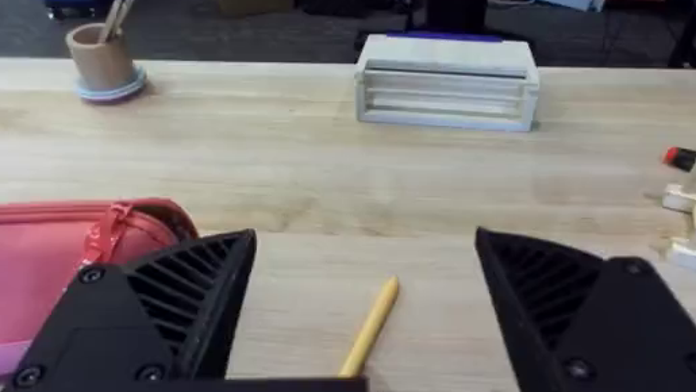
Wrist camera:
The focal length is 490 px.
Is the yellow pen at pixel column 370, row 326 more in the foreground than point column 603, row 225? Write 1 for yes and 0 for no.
1
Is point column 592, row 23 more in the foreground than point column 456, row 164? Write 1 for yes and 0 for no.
0
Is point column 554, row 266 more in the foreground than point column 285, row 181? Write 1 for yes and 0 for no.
1
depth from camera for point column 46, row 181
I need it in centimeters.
About 46.9 centimeters.
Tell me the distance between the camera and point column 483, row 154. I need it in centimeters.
About 48.3 centimeters.
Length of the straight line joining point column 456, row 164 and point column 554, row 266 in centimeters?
About 33.1 centimeters.
